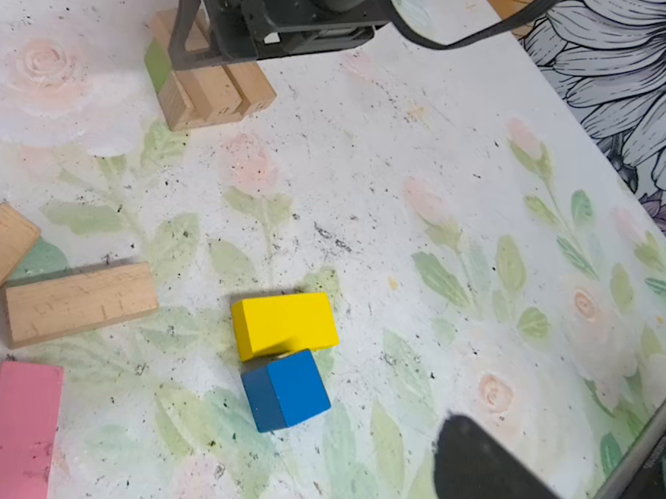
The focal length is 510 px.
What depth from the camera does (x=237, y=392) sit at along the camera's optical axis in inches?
11.53

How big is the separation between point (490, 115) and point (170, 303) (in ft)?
1.310

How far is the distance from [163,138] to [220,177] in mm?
45

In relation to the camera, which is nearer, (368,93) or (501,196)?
(368,93)

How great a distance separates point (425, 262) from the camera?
422 millimetres

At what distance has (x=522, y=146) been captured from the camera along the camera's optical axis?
56.9 cm

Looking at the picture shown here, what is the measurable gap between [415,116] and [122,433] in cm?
35.7

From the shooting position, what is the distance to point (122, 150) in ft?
0.978

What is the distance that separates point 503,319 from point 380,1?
10.13 inches

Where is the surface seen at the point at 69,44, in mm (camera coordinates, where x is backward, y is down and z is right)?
(-299, -127, -174)

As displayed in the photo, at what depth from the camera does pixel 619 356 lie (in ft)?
1.685

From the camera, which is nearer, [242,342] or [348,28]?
[348,28]

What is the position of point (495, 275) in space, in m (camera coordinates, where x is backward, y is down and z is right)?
(-0.461, 0.014, 0.120)

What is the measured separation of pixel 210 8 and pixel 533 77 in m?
0.504

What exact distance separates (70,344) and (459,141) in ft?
1.269

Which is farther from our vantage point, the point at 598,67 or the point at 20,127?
the point at 598,67

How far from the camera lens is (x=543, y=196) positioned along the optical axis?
1.801 feet

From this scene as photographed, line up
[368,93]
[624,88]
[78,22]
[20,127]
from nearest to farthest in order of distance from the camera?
1. [20,127]
2. [78,22]
3. [368,93]
4. [624,88]

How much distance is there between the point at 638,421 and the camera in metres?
0.492

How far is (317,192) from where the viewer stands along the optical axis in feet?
1.257

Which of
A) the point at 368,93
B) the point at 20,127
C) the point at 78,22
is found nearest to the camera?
the point at 20,127

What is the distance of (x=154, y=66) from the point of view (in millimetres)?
321

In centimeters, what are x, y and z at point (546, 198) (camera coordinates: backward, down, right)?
(-55.1, -5.1, 19.1)
